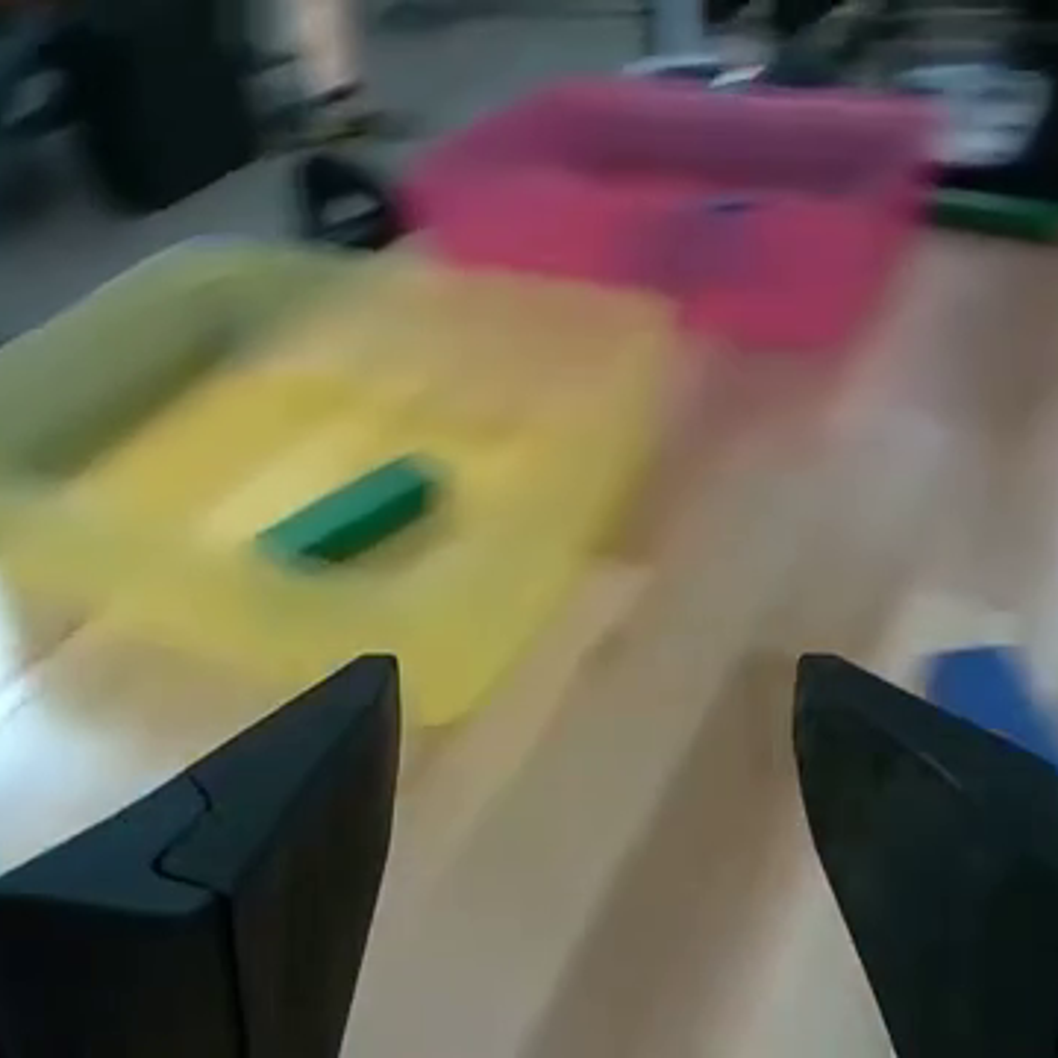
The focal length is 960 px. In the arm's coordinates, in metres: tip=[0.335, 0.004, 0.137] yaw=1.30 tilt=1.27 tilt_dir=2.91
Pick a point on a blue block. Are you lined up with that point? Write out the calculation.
Blue block: at (980, 692)
Spot straight below the gripper: below the image
Offset right in the image: about 0.107 m
Offset up in the image: about 0.115 m
Image right, in the arm's axes = (cos(yaw), sin(yaw)) = (cos(1.30), sin(1.30)) = (0.267, 0.964)
Image up, in the arm's axes = (-sin(yaw), cos(yaw)) = (-0.964, 0.267)
Move = offset right * image right + offset up * image up = 0.107 * (0.267, 0.964) + 0.115 * (-0.964, 0.267) = (-0.082, 0.134) m
Goal = tip + move = (0.335, 0.004) + (-0.082, 0.134) = (0.253, 0.138) m
Distance to move = sqrt((-0.082)^2 + 0.134^2) = 0.157 m
Lined up (within 0.02 m)? 0.157 >= 0.02, so no
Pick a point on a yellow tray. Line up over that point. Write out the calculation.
Yellow tray: at (327, 362)
Spot straight below the gripper: below the image
Offset right in the image: about -0.120 m
Offset up in the image: about 0.347 m
Image right, in the arm's axes = (cos(yaw), sin(yaw)) = (cos(1.30), sin(1.30)) = (0.267, 0.964)
Image up, in the arm's axes = (-sin(yaw), cos(yaw)) = (-0.964, 0.267)
Move = offset right * image right + offset up * image up = -0.120 * (0.267, 0.964) + 0.347 * (-0.964, 0.267) = (-0.367, -0.023) m
Goal = tip + move = (0.335, 0.004) + (-0.367, -0.023) = (-0.032, -0.019) m
Distance to move = sqrt((-0.367)^2 + (-0.023)^2) = 0.368 m
Already lined up (within 0.02 m)? 0.368 >= 0.02, so no
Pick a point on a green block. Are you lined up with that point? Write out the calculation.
Green block: at (368, 509)
Spot straight below the gripper: below the image
Offset right in the image: about -0.084 m
Offset up in the image: about 0.223 m
Image right, in the arm's axes = (cos(yaw), sin(yaw)) = (cos(1.30), sin(1.30)) = (0.267, 0.964)
Image up, in the arm's axes = (-sin(yaw), cos(yaw)) = (-0.964, 0.267)
Move = offset right * image right + offset up * image up = -0.084 * (0.267, 0.964) + 0.223 * (-0.964, 0.267) = (-0.237, -0.021) m
Goal = tip + move = (0.335, 0.004) + (-0.237, -0.021) = (0.098, -0.017) m
Distance to move = sqrt((-0.237)^2 + (-0.021)^2) = 0.238 m
Lined up (within 0.02 m)? 0.238 >= 0.02, so no
